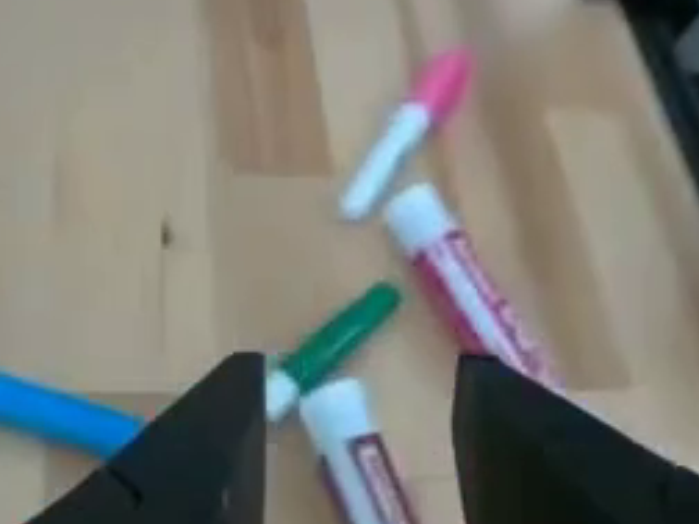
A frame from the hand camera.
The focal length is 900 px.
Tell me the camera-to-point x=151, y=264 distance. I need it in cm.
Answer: 25.8
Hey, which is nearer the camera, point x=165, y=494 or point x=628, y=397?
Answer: point x=165, y=494
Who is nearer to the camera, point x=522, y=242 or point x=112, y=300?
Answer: point x=112, y=300
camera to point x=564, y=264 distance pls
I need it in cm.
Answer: 30.5
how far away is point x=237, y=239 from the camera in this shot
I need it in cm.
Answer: 27.1
